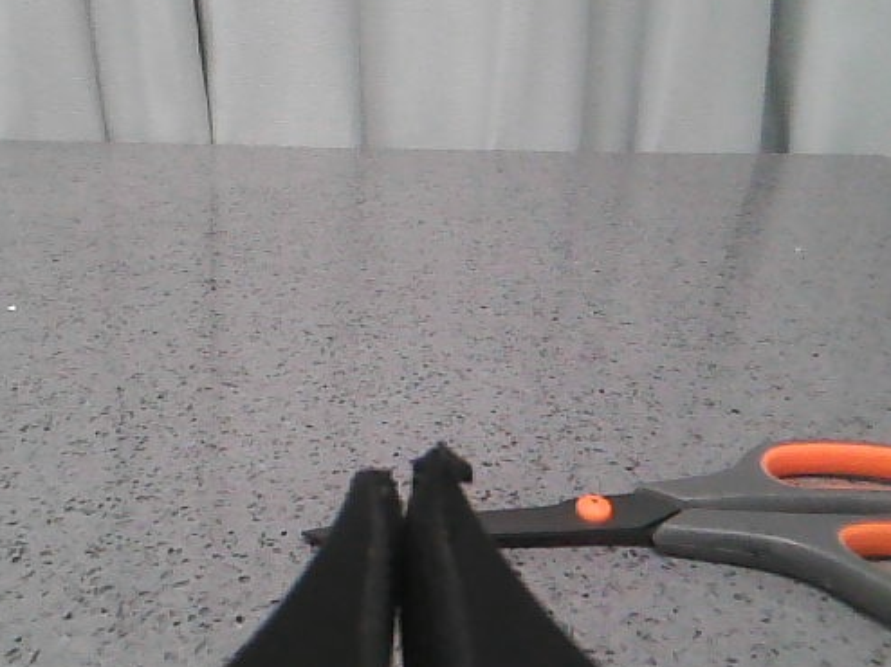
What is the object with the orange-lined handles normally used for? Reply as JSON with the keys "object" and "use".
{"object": "scissors", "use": "cutting materials such as paper, fabric or string"}
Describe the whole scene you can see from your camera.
A pair of closed scissors with grey and orange handles lies on a grey speckled surface, its handles running off the right edge of the view. The dark fingers of my gripper reach in from the bottom, in front of the blades. Pale, curtain-like folds of fabric hang behind the surface.
Give the horizontal offset in the image from the fingertips to the scissors at (765, 518). Report lengths in mm. Format: JSON Positive means left.
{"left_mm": -101}
How far is the scissors at (765, 518) in front of your fingers, counting only the direction they point (mm)? Format: JSON
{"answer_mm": 110}
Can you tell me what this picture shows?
It shows my dark gripper in front of a pair of grey and orange scissors lying on a speckled grey surface, with pale curtain-like fabric in the background.
